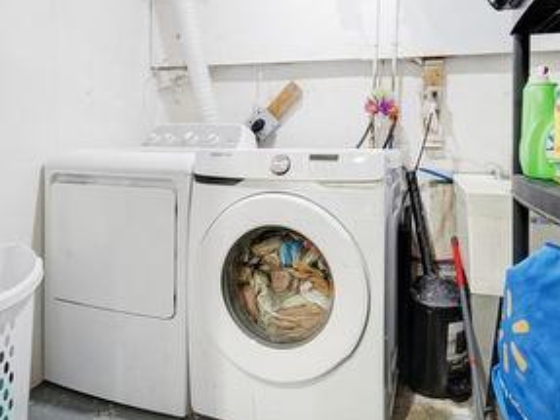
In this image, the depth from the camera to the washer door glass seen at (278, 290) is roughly 1.62 m.
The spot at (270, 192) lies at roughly 1.49 m from the camera.
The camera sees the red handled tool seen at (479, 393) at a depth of 1.33 m.
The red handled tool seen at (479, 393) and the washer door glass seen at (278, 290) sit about 0.69 m from each other.
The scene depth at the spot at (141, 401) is 1.64 m.
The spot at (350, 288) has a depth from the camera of 1.40 m.
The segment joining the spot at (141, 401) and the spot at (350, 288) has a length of 0.89 m.
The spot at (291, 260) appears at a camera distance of 1.58 m.
